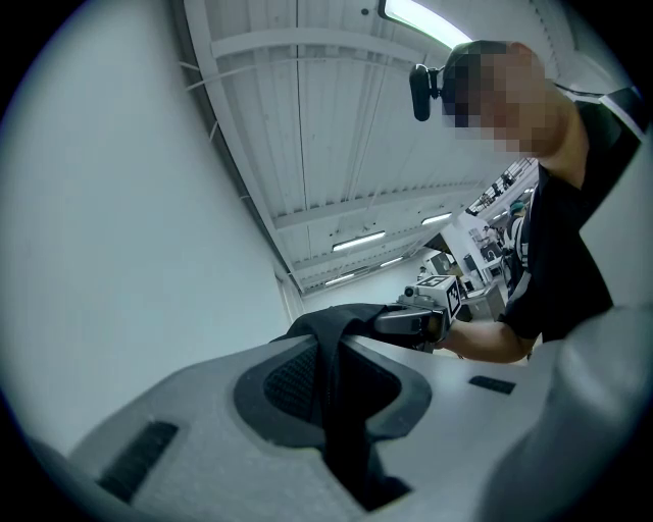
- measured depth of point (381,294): 533.7 cm
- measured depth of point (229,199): 103.9 cm
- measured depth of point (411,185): 237.1 cm
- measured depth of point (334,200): 216.6 cm
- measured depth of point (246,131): 94.5 cm
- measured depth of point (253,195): 136.0 cm
